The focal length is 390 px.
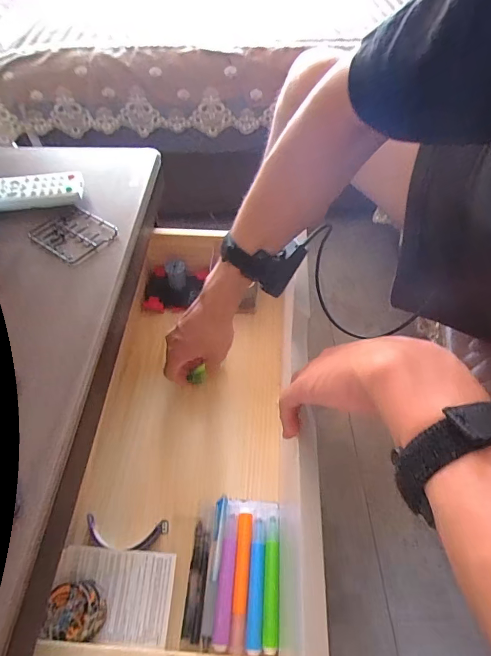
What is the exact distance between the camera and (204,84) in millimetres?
837

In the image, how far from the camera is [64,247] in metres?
0.435

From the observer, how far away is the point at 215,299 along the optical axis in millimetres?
460

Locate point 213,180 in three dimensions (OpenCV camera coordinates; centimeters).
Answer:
(-8.4, -38.4, 101.2)

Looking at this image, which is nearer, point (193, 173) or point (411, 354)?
point (411, 354)

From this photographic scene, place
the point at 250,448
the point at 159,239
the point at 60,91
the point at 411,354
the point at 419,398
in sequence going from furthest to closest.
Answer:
the point at 60,91
the point at 159,239
the point at 250,448
the point at 411,354
the point at 419,398

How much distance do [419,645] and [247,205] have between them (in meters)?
0.653

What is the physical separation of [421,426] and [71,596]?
0.383 metres

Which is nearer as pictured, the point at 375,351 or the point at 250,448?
the point at 375,351

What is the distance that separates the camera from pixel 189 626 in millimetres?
397

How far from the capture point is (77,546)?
410 mm

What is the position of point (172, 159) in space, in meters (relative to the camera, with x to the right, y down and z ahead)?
(-0.179, -0.410, 0.948)

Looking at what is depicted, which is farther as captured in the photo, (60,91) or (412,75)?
(60,91)

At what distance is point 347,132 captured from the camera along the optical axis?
0.324m

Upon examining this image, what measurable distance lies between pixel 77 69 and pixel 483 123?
876 mm

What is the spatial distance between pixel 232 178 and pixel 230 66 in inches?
9.77

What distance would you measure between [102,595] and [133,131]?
34.72 inches

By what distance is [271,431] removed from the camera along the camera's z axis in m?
0.601

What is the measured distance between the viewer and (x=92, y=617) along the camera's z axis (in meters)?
0.376

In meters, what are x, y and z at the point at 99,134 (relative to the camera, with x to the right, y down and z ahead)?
(-0.333, -0.442, 0.892)

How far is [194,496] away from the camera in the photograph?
20.67 inches

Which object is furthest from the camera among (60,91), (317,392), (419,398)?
(60,91)

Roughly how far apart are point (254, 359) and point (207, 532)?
0.270 meters
